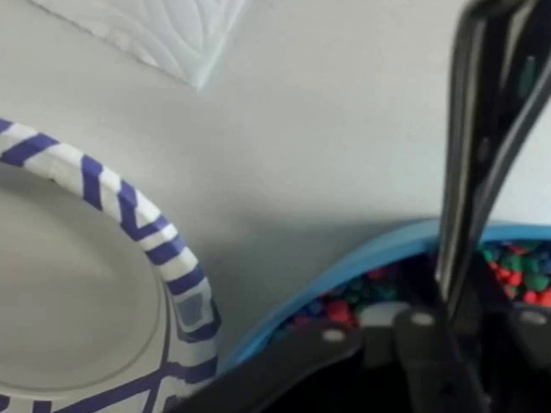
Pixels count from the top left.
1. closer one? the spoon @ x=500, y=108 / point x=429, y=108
The spoon @ x=500, y=108
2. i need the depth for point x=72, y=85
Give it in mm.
203 mm
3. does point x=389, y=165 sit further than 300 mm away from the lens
Nope
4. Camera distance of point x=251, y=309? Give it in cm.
23.7 cm
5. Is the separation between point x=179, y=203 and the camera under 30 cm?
Yep
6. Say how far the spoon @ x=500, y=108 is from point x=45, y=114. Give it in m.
0.146 m
